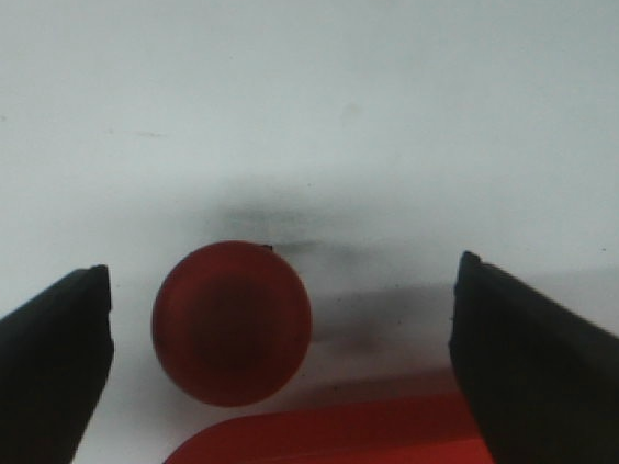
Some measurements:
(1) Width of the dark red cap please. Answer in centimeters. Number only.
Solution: 3.9
